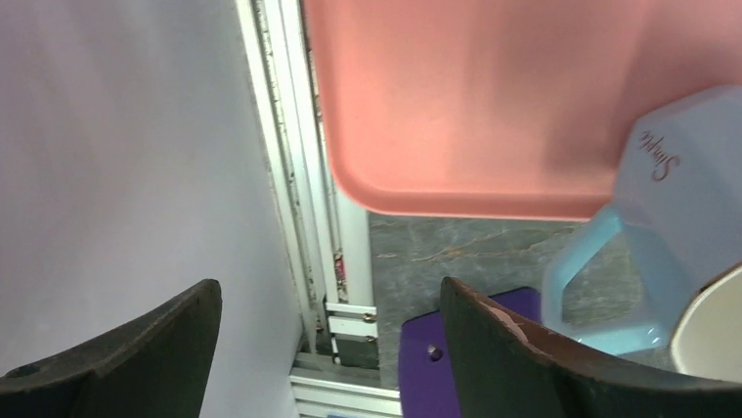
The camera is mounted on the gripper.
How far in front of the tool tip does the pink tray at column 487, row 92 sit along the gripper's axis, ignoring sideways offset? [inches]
3.9 inches

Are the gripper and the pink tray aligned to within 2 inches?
Nope

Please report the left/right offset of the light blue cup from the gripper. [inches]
4.8 inches to the right

